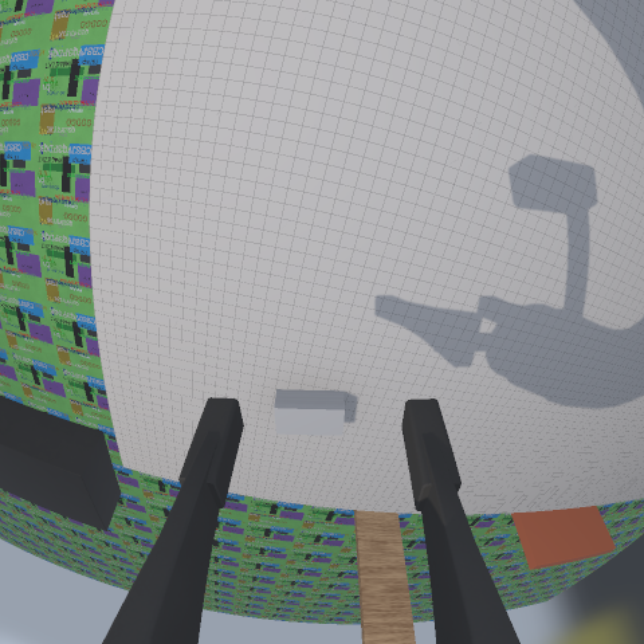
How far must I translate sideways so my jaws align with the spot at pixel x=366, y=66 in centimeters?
2.2 right
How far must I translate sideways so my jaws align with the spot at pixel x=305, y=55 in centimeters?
1.2 left
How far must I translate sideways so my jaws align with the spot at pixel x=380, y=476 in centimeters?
5.2 right
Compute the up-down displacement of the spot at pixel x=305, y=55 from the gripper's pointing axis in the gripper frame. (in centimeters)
12.9 up
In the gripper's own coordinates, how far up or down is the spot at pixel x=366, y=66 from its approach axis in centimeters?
12.3 up
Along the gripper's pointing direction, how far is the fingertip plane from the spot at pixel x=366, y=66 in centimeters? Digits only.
13.3
